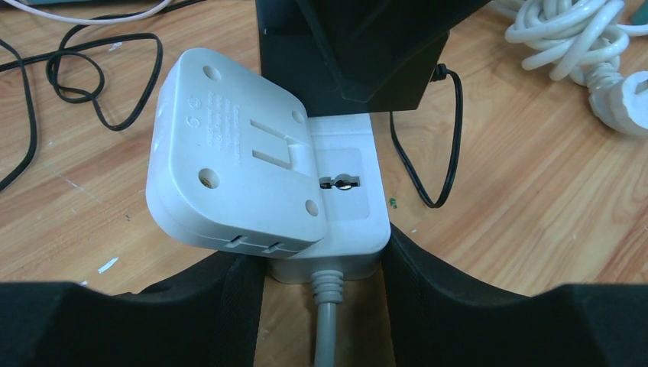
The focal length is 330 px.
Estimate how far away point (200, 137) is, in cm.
9.1
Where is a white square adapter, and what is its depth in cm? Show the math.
Location: (264, 183)
Opposite edges: (153, 128), (390, 226)
Size in pixels = sqrt((390 - 153)^2 + (226 - 128)^2) = 256 px
True size ≈ 8.4 cm
Depth = focal length * true size / size in pixels = 330 * 8.4 / 256 = 10.8 cm
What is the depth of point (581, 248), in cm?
15.6
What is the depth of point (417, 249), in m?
0.110
